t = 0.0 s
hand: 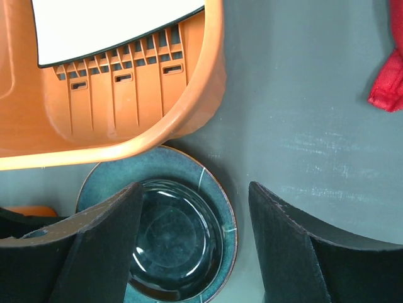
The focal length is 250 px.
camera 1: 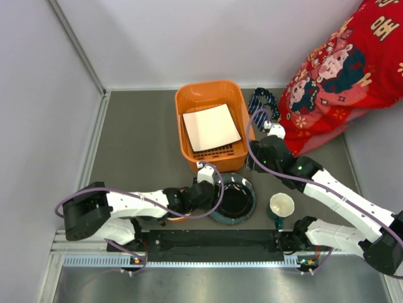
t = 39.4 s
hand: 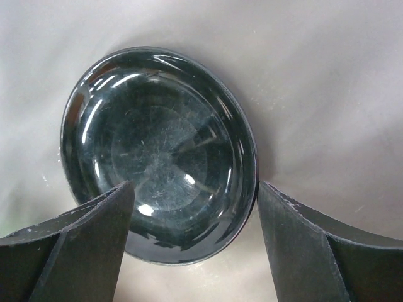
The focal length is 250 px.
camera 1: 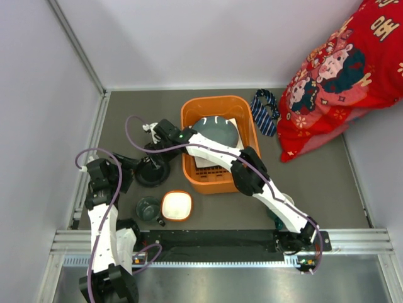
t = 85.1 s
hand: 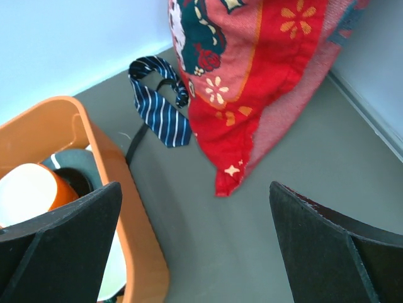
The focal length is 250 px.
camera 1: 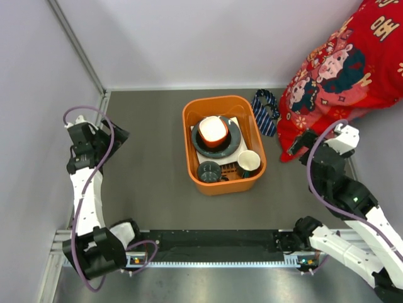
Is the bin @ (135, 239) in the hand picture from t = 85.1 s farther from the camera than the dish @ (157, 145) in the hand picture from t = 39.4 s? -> yep
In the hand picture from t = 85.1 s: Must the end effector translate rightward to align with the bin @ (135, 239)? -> nope
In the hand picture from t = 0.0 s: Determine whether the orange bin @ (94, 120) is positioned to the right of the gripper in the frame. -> nope
